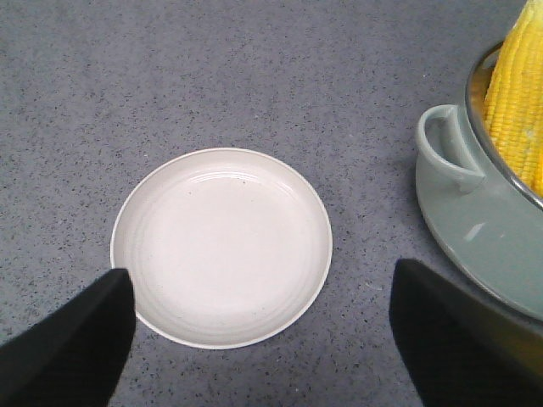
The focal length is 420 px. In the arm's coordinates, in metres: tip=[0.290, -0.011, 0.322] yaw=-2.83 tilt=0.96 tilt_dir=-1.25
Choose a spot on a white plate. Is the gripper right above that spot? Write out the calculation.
White plate: at (221, 239)
Going straight down, the gripper lands at: (252, 402)
Error right in the picture ≈ -0.030 m
Error up in the picture ≈ 0.135 m
Picture right, in the arm's axes = (cos(yaw), sin(yaw)) = (cos(-2.83), sin(-2.83)) = (-0.952, -0.307)
Picture up, in the arm's axes = (-sin(yaw), cos(yaw)) = (0.307, -0.952)
Move = error right × picture right + error up × picture up = -0.030 × (-0.952, -0.307) + 0.135 × (0.307, -0.952) = (0.070, -0.119) m
Target = tip + move = (0.290, -0.011) + (0.070, -0.119) = (0.360, -0.130) m
Distance to move = √(0.070² + (-0.119)²) = 0.138 m
Lined up (within 0.02 m)? 0.138 ≥ 0.02, so no
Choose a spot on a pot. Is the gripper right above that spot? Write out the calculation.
Pot: at (484, 215)
Going straight down, the gripper lands at: (252, 402)
Error right in the picture ≈ 0.171 m
Error up in the picture ≈ 0.115 m
Picture right, in the arm's axes = (cos(yaw), sin(yaw)) = (cos(-2.83), sin(-2.83)) = (-0.952, -0.307)
Picture up, in the arm's axes = (-sin(yaw), cos(yaw)) = (0.307, -0.952)
Move = error right × picture right + error up × picture up = 0.171 × (-0.952, -0.307) + 0.115 × (0.307, -0.952) = (-0.127, -0.162) m
Target = tip + move = (0.290, -0.011) + (-0.127, -0.162) = (0.163, -0.173) m
Distance to move = √((-0.127)² + (-0.162)²) = 0.206 m
Lined up (within 0.02 m)? 0.206 ≥ 0.02, so no
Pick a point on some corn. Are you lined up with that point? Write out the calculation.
Corn: at (513, 99)
Going straight down, the gripper lands at: (252, 402)
Error right in the picture ≈ 0.200 m
Error up in the picture ≈ 0.197 m
Picture right, in the arm's axes = (cos(yaw), sin(yaw)) = (cos(-2.83), sin(-2.83)) = (-0.952, -0.307)
Picture up, in the arm's axes = (-sin(yaw), cos(yaw)) = (0.307, -0.952)
Move = error right × picture right + error up × picture up = 0.200 × (-0.952, -0.307) + 0.197 × (0.307, -0.952) = (-0.130, -0.249) m
Target = tip + move = (0.290, -0.011) + (-0.130, -0.249) = (0.160, -0.260) m
Distance to move = √((-0.130)² + (-0.249)²) = 0.281 m
Lined up (within 0.02 m)? 0.281 ≥ 0.02, so no
